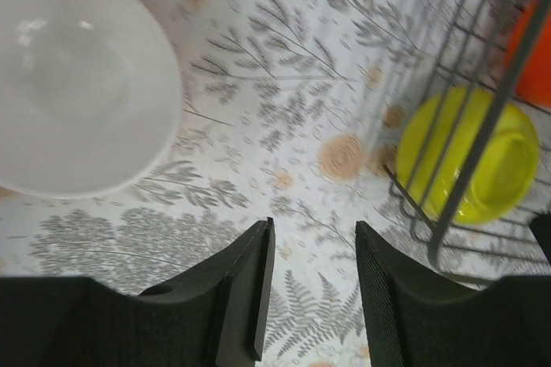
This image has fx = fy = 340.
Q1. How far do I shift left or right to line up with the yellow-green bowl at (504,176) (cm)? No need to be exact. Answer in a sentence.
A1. The horizontal offset in the image from the tool tip to the yellow-green bowl at (504,176) is 14 cm right.

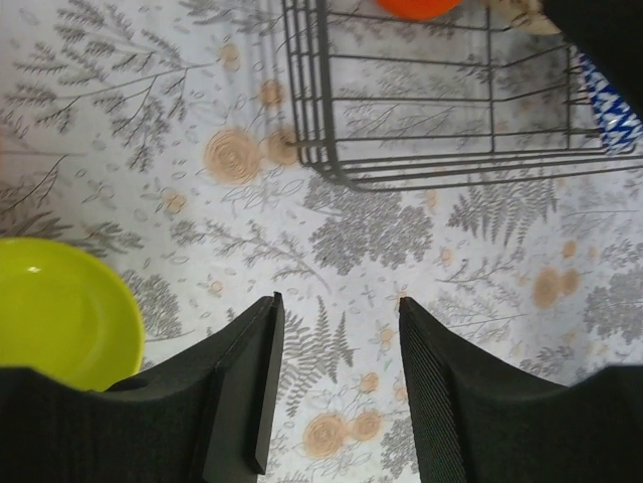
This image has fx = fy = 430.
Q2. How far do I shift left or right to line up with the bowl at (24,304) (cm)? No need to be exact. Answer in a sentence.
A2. The horizontal offset in the image from the tool tip to the bowl at (24,304) is 18 cm left.

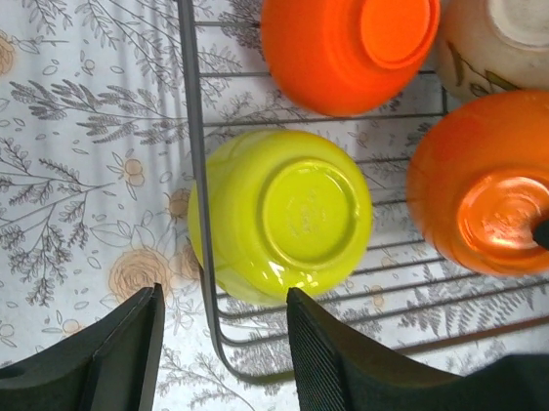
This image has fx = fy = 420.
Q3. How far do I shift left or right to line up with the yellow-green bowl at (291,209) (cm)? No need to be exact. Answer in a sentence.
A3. The horizontal offset in the image from the tool tip to the yellow-green bowl at (291,209) is 4 cm right.

